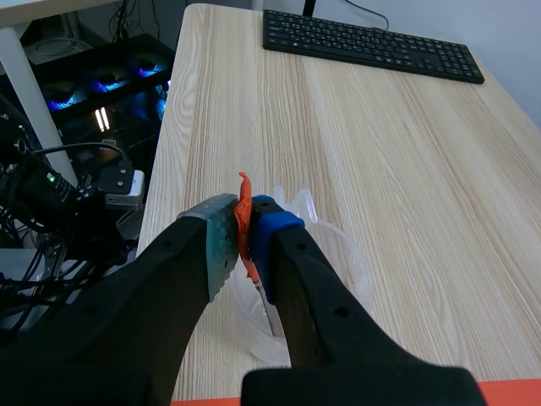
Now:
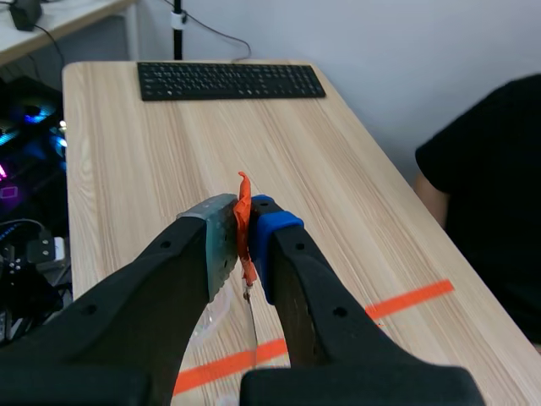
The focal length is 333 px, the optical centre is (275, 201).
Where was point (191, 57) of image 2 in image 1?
hidden
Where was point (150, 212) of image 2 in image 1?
[252, 166]
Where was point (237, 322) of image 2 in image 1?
hidden
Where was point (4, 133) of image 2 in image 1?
[116, 80]
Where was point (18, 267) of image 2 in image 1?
[86, 194]
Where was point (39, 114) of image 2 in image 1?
[151, 70]
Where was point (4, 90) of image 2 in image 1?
[127, 43]
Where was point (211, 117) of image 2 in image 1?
[340, 79]
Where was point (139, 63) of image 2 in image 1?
[266, 11]
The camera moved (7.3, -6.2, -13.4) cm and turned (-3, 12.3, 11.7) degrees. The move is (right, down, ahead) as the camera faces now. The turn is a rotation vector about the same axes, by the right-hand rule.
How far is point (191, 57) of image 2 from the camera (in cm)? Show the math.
Same point in image 1: hidden, so can't triangulate
Depth by eye ≈ 100.0 cm
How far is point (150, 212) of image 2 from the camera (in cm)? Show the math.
Same point in image 1: (252, 166)
Lens distortion: small
Corrected for the turn = (252, 166) rotated by (3, -12.3, -11.7) degrees = (169, 160)
Parallax in y = 160 - 212 = -52 px
Pixels from centre = 160 - 201 = -41 px
Depth = (focal length * move down - pixels from centre * move ahead) / parallax = (333 * (-6.2) - (-41) * (-13.4)) / (-52) = (-2064.6 - 549.4) / (-52) = -2614 / (-52) = 50.3 cm
